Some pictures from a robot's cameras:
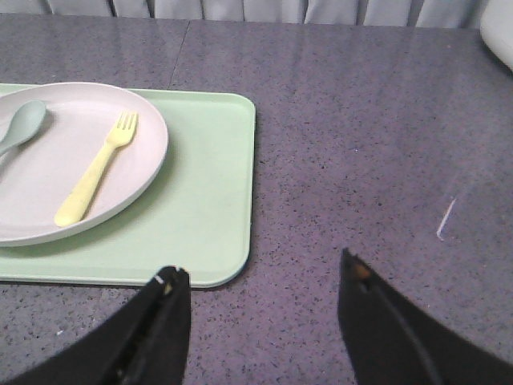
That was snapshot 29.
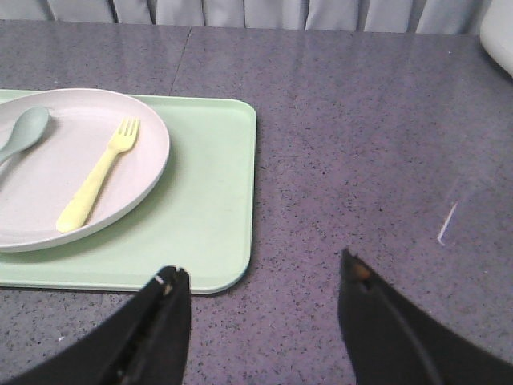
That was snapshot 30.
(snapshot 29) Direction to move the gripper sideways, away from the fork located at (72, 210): right.
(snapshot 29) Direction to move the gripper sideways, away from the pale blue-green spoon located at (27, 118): right.
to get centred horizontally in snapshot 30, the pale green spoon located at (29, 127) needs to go right.
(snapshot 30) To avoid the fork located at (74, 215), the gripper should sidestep right.
